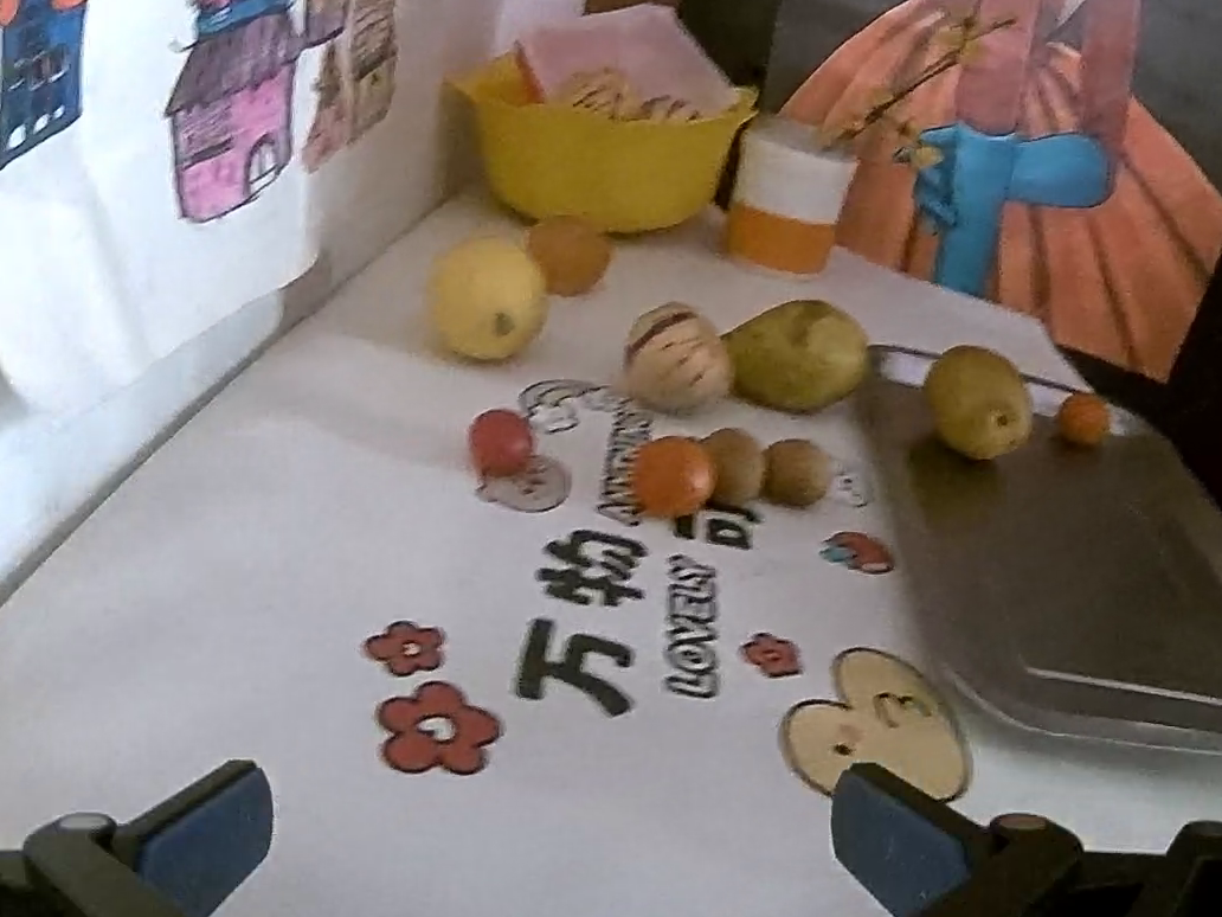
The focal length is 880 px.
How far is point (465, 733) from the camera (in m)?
0.21
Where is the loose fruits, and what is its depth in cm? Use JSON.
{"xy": [728, 465], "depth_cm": 31.3}
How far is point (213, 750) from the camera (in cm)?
19.5
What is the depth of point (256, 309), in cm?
35.5
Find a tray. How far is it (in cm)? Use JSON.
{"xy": [1102, 589], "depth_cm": 31.7}
